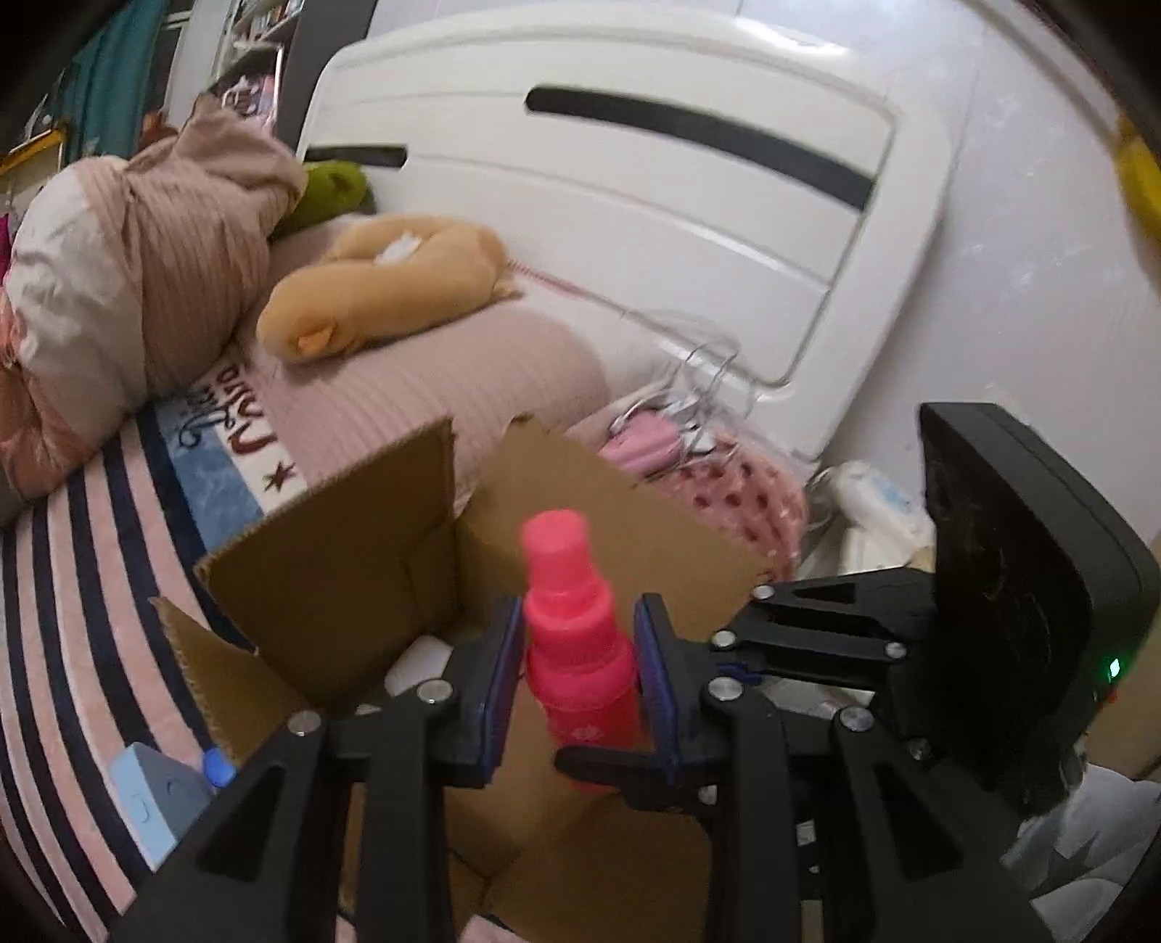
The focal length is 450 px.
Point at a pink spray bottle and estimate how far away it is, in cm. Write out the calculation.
Position in the image: (582, 669)
Edge pixels: (528, 633), (618, 627)
Apparent size = sqrt((618 - 528)**2 + (633 - 627)**2) = 90 px
True size ~ 2.1 cm
Depth = focal length * true size / apparent size = 450 * 2.1 / 90 = 10.5 cm
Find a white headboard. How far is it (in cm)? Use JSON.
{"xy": [723, 171], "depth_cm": 43.3}
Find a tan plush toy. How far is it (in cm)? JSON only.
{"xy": [397, 276], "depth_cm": 40.1}
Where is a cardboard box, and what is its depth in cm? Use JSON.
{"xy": [364, 564], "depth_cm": 19.5}
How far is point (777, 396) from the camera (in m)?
0.524
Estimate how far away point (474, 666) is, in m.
0.088
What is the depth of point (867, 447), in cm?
59.1
